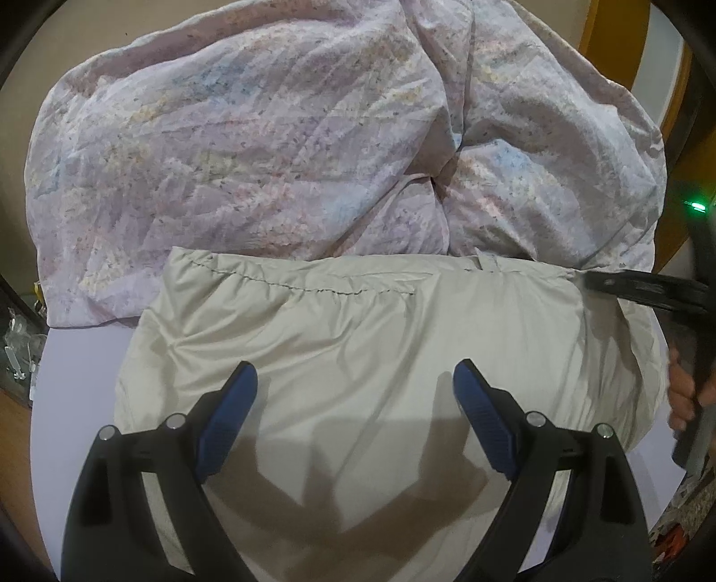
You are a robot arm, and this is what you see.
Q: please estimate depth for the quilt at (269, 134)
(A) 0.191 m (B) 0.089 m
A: (A)
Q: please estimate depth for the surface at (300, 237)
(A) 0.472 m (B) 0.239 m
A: (B)
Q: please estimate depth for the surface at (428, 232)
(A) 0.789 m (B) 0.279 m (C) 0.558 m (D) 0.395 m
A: (B)
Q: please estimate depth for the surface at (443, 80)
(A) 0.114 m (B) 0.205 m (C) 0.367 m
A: (B)
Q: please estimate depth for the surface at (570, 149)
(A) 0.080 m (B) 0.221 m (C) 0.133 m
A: (B)
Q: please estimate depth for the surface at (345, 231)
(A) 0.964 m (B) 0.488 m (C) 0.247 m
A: (C)
